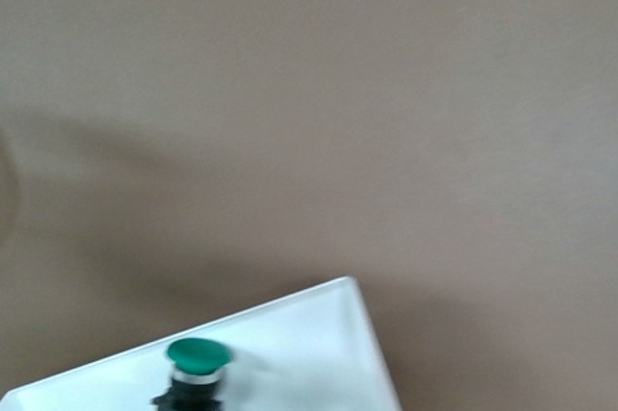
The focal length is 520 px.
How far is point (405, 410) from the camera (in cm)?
40.3
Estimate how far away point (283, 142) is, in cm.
39.0
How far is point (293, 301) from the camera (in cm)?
32.1
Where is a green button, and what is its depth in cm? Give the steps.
Pixel: (196, 355)
Opposite edges: (169, 356), (231, 356)
Size in pixels = 231 - 169 = 62 px
True size ≈ 3.7 cm
Distance from the camera = focal length * true size / size in pixels = 520 * 3.7 / 62 = 31.0 cm
